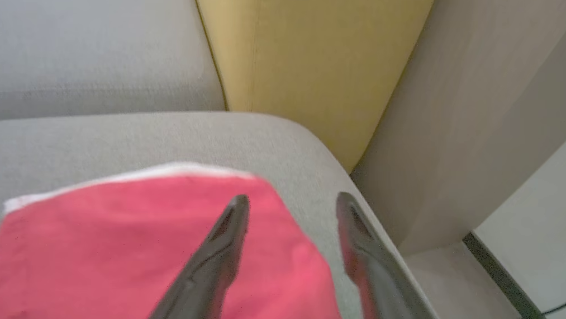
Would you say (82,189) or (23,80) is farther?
(23,80)

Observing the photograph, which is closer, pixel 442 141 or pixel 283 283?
pixel 283 283

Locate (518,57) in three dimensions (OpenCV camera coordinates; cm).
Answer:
(29.5, -12.8, 33.9)

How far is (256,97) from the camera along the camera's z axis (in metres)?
0.469

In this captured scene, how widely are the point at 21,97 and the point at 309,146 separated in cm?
41.5

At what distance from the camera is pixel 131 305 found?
0.167 meters

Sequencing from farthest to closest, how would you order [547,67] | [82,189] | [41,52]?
[41,52], [547,67], [82,189]

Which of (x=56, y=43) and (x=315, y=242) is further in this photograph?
(x=56, y=43)

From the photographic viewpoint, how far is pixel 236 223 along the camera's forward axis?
9.6 cm

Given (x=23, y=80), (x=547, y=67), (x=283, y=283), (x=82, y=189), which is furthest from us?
(x=23, y=80)

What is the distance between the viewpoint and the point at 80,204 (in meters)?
0.210

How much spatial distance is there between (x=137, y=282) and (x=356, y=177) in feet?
1.934

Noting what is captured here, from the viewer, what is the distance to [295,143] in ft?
1.118

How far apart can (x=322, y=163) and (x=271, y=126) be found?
3.38 inches

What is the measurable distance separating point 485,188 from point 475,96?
0.220 meters

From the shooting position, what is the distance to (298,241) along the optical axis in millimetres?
218

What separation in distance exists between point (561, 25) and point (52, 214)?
0.524 metres

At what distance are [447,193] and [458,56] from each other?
0.756 feet

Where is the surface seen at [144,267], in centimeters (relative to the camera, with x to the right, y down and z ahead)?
(-9.6, 7.5, 18.7)

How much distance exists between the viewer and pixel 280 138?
0.340 m

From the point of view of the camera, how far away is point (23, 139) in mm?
263

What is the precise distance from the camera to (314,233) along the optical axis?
9.12 inches

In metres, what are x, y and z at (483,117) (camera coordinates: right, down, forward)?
(0.287, -0.061, 0.390)
